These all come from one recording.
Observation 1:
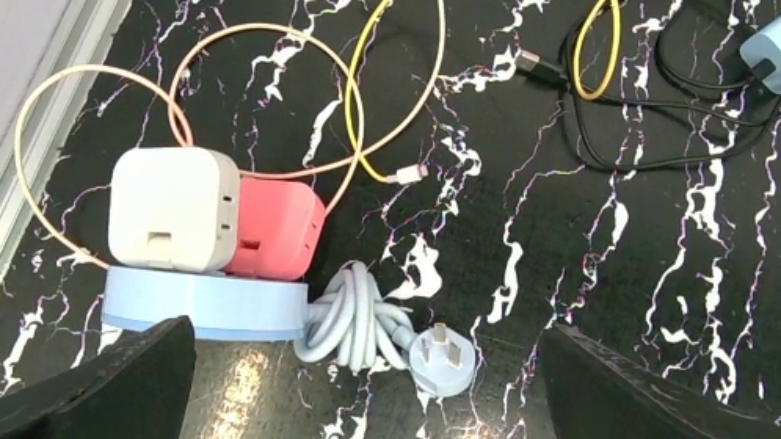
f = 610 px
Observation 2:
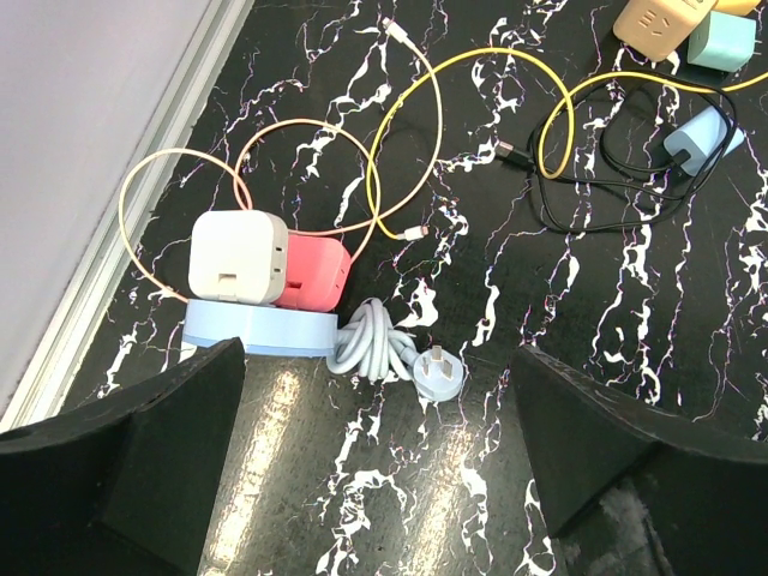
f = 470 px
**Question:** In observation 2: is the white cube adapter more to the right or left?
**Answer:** Left

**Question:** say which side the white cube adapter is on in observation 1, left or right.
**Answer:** Left

